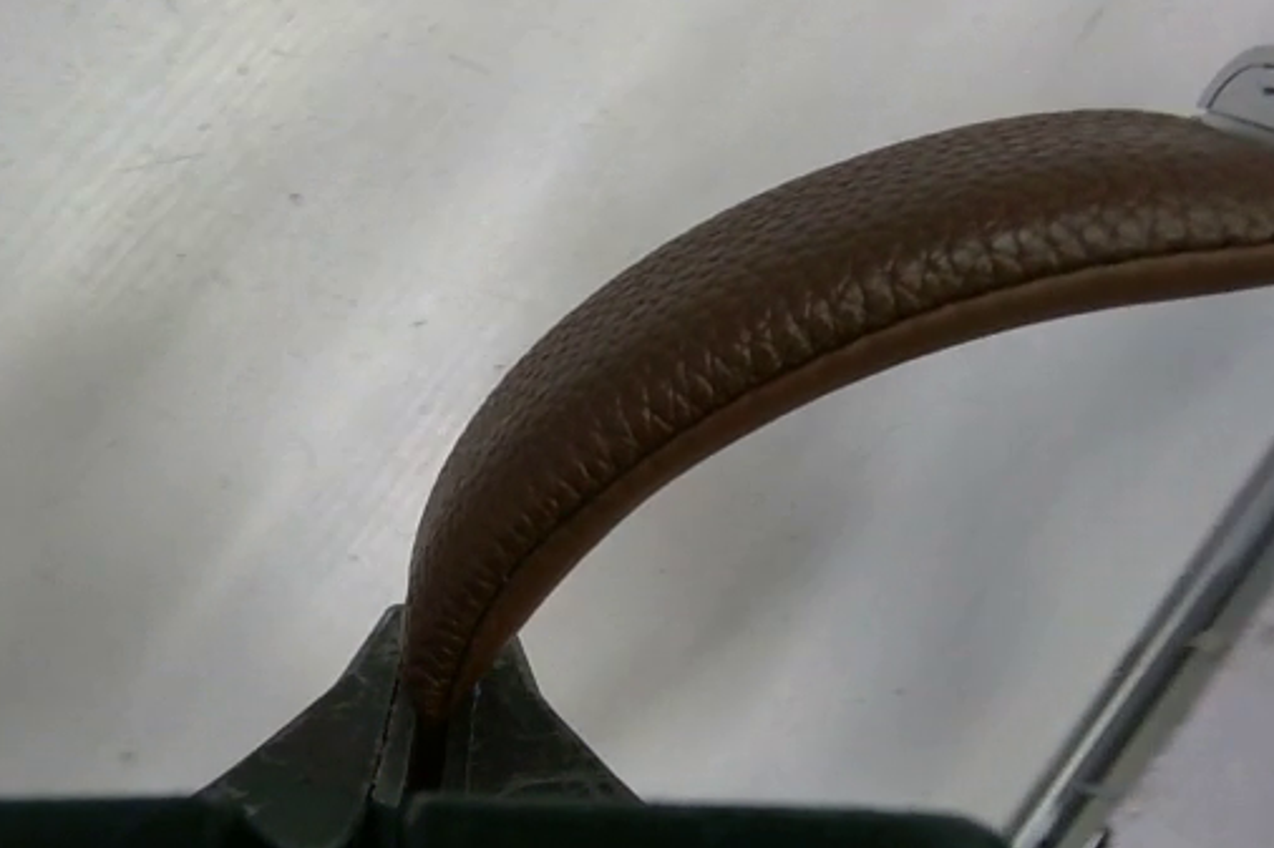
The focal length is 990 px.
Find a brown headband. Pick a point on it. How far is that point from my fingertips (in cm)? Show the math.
Where the fingertips would meet: pixel (454, 636), depth: about 14.9 cm
Brown headband: pixel (925, 245), depth: about 7.9 cm
Forward = object depth - fingertip depth = 7.9 - 14.9 = -7.0 cm
Right of the fingertips: about 4.1 cm
Down from the fingertips: about -3.9 cm
Total distance = sqrt(forward^2 + right^2 + down^2) = sqrt((-7.0)^2 + 4.1^2 + (-3.9)^2) = 9.0 cm
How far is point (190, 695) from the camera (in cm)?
23.0
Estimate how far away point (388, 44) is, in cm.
21.9
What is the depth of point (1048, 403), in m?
0.30
